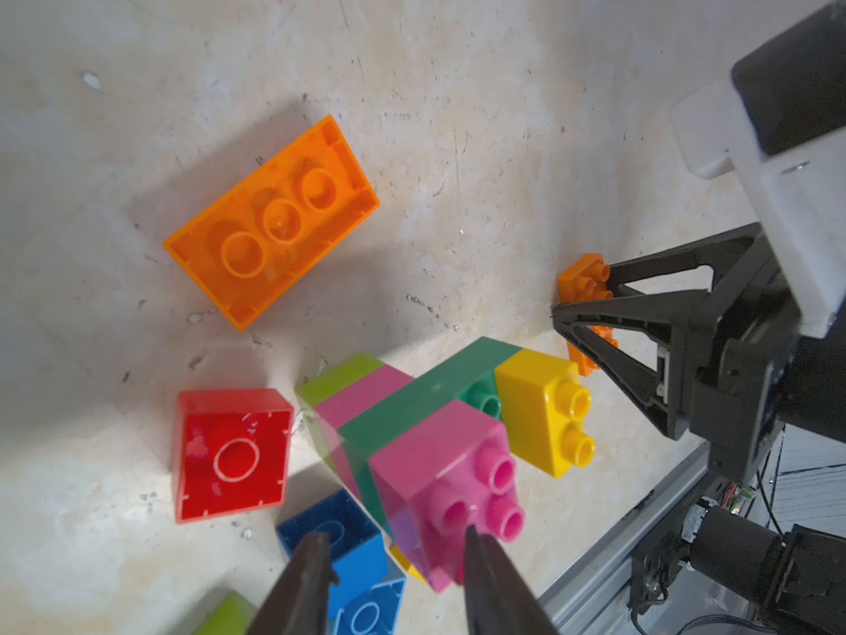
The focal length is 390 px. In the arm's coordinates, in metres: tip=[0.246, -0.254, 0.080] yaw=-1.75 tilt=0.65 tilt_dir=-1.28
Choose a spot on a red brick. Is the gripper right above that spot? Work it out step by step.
Red brick: at (233, 456)
Spot straight below the gripper: (287, 435)
Gap right in the image ≈ -0.024 m
Gap up in the image ≈ 0.009 m (as if seen from straight overhead; perspective puts the point's pixel below the landing spot)
Image right, in the arm's axes = (cos(yaw), sin(yaw)) = (cos(-1.75), sin(-1.75)) = (-0.178, -0.984)
Image up, in the arm's axes = (-sin(yaw), cos(yaw)) = (0.984, -0.178)
Move = gap right × image right + gap up × image up = -0.024 × (-0.178, -0.984) + 0.009 × (0.984, -0.178) = (0.013, 0.022) m
Goal = tip + move = (0.246, -0.254) + (0.013, 0.022) = (0.259, -0.232) m
Length of the move = √(0.013² + 0.022²) = 0.026 m
Lined up (within 0.02 m)? 0.026 ≥ 0.02, so no
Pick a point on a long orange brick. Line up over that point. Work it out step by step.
Long orange brick: at (273, 223)
Spot straight below the gripper: (287, 435)
Gap right in the image ≈ -0.005 m
Gap up in the image ≈ 0.073 m
Image right, in the arm's axes = (cos(yaw), sin(yaw)) = (cos(-1.75), sin(-1.75)) = (-0.178, -0.984)
Image up, in the arm's axes = (-sin(yaw), cos(yaw)) = (0.984, -0.178)
Move = gap right × image right + gap up × image up = -0.005 × (-0.178, -0.984) + 0.073 × (0.984, -0.178) = (0.073, -0.008) m
Goal = tip + move = (0.246, -0.254) + (0.073, -0.008) = (0.319, -0.262) m
Length of the move = √(0.073² + (-0.008)²) = 0.073 m
Lined up already (within 0.02 m)? 0.073 ≥ 0.02, so no
